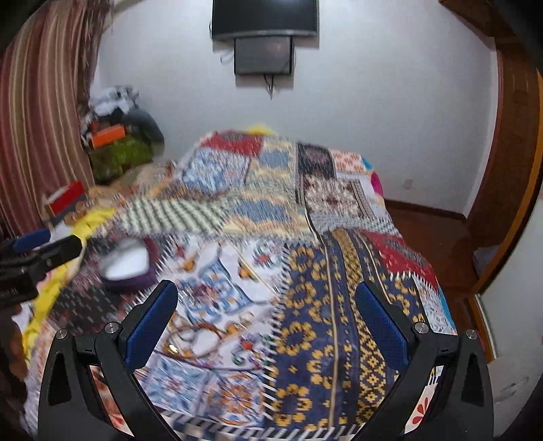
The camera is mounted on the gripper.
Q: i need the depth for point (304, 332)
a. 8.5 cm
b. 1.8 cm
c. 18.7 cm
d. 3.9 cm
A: c.
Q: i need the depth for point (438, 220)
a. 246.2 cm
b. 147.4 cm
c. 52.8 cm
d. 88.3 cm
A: b.
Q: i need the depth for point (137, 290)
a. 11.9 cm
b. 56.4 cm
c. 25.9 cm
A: c.
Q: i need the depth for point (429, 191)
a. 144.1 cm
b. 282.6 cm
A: a.
